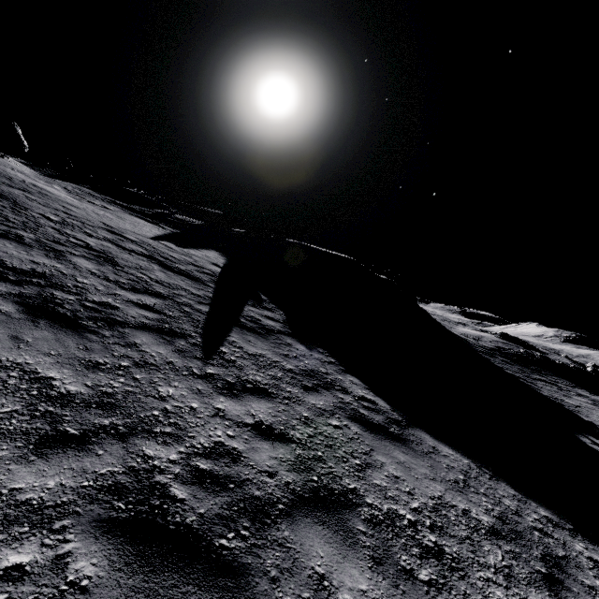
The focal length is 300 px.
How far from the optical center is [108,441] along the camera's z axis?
3043 mm

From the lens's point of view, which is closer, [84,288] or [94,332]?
[94,332]

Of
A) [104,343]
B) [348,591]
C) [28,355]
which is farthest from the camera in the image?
[104,343]

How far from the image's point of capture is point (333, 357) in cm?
879

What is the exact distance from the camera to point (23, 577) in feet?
6.17

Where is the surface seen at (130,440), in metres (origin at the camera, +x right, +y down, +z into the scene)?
(-1.78, 1.49, 3.16)

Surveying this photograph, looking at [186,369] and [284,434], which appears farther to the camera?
[186,369]

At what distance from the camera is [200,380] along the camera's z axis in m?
4.78

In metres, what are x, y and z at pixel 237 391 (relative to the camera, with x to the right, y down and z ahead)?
(-1.02, 1.51, 4.90)

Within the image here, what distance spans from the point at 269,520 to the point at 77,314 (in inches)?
181

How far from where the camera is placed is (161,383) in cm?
429

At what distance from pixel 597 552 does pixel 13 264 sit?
1146 cm

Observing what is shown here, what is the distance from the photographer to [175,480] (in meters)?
2.93

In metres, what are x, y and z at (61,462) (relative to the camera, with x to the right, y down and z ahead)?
(-2.10, 1.44, 2.65)

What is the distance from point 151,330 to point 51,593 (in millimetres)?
4215

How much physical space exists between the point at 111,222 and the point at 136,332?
12.3 meters

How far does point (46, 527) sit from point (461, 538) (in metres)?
4.44

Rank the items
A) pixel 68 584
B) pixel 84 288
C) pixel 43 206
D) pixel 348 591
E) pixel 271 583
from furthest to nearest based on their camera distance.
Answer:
pixel 43 206 > pixel 84 288 > pixel 348 591 > pixel 271 583 > pixel 68 584

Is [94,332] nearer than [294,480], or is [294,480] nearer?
[294,480]

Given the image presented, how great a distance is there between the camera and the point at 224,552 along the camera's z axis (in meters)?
2.49

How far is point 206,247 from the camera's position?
64.3 feet

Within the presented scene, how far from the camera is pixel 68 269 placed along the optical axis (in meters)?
6.88

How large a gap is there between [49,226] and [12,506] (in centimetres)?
1030
